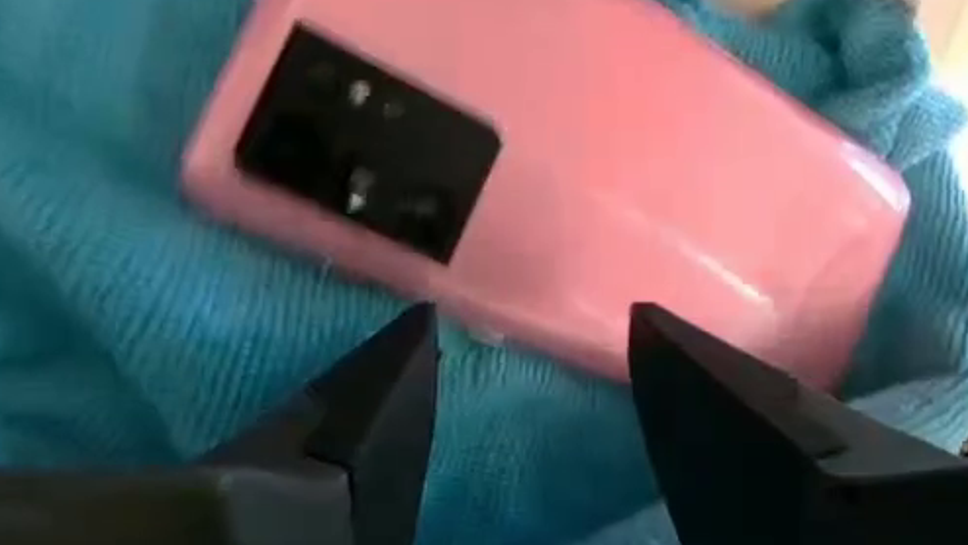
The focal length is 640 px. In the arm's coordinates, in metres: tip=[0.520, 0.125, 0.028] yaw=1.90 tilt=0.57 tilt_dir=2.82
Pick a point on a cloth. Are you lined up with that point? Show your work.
Cloth: at (20, 269)
Spot straight below the gripper: (528, 335)
Error right in the image ≈ -0.081 m
Error up in the image ≈ 0.010 m
Image right, in the arm's axes = (cos(yaw), sin(yaw)) = (cos(1.90), sin(1.90)) = (-0.323, 0.946)
Image up, in the arm's axes = (-sin(yaw), cos(yaw)) = (-0.946, -0.323)
Move = error right · image right + error up · image up = -0.081 · (-0.323, 0.946) + 0.010 · (-0.946, -0.323) = (0.017, -0.080) m
New position = tip + move = (0.520, 0.125) + (0.017, -0.080) = (0.537, 0.045) m
Distance to move = √(0.017² + (-0.080)²) = 0.082 m
Lined up (within 0.02 m)? 0.082 ≥ 0.02, so no
